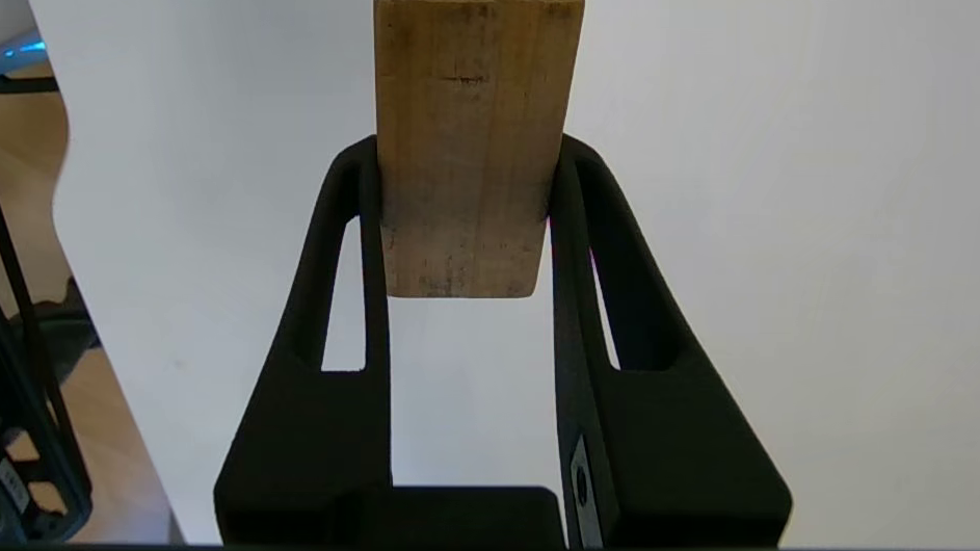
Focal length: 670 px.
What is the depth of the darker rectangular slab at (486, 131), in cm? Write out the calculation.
Actual size ≈ 2.8 cm
Opposite edges: (376, 131), (562, 131)
Size in pixels = 562 - 376 = 186 px
Depth = focal length * actual size / size in pixels = 670 * 2.8 / 186 = 10.1 cm
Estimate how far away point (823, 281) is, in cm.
36.3
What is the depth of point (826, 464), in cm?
43.6
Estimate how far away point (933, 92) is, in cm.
31.1
